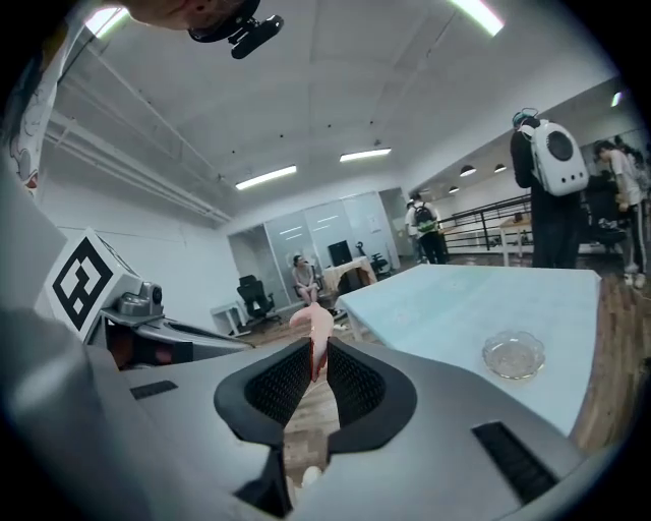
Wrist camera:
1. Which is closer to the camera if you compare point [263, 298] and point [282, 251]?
Point [263, 298]
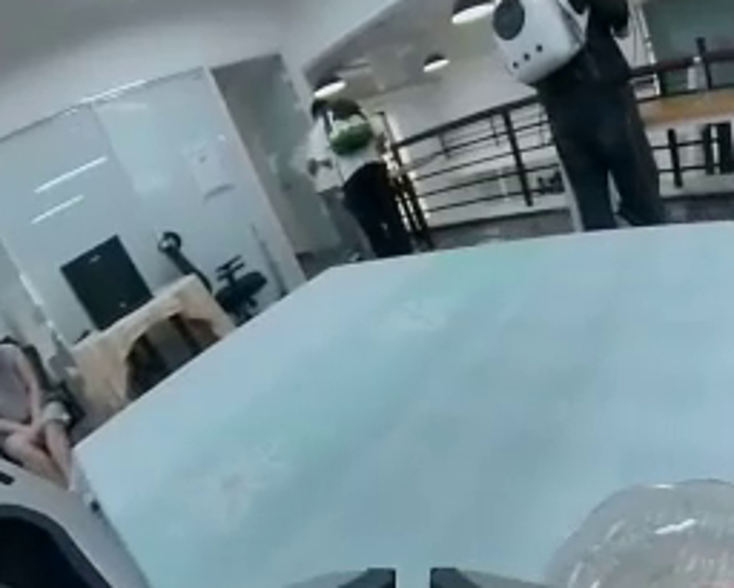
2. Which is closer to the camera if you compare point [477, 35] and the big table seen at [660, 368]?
The big table seen at [660, 368]
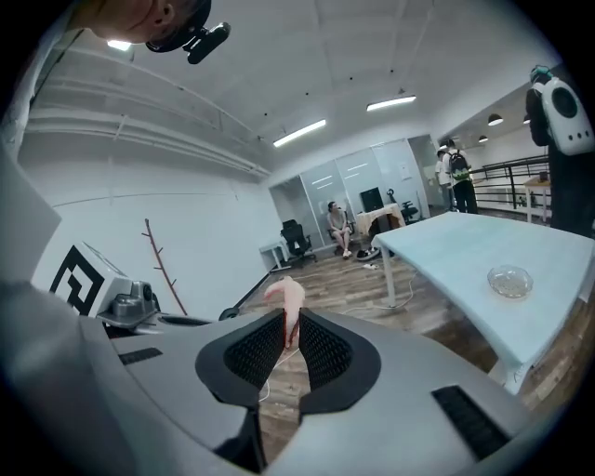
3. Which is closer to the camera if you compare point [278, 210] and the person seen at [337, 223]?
The person seen at [337, 223]
